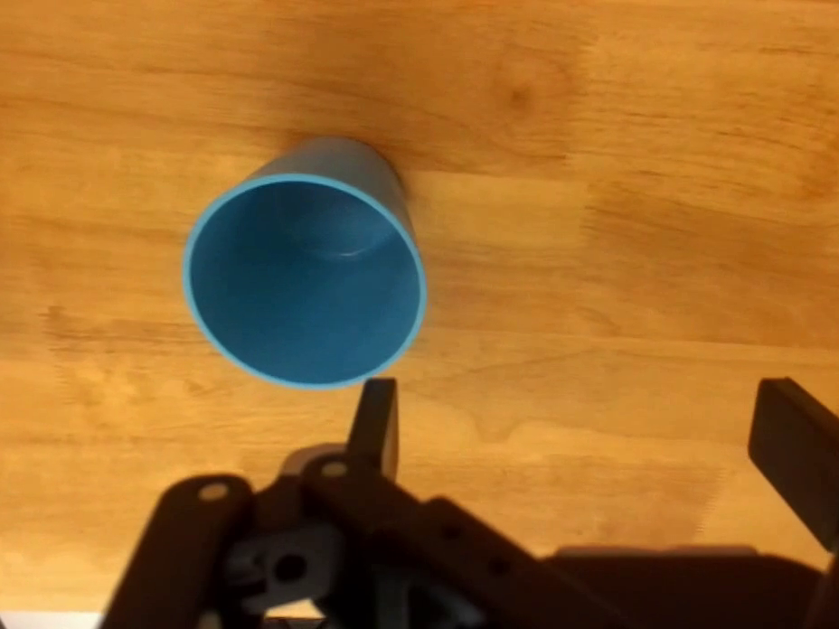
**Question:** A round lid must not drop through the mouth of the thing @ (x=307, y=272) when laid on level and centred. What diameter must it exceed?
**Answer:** Approximately 7.0cm.

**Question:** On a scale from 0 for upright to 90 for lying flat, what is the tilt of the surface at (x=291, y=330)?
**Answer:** Approximately 2°.

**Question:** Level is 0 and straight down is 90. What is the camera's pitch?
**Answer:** Approximately 60°.

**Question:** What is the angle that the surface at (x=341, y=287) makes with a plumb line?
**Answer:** Approximately 4°.

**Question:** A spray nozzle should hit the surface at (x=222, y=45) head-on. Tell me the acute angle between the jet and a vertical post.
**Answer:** Approximately 0°.

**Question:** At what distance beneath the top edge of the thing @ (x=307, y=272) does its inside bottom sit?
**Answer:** Approximately 8.7cm.

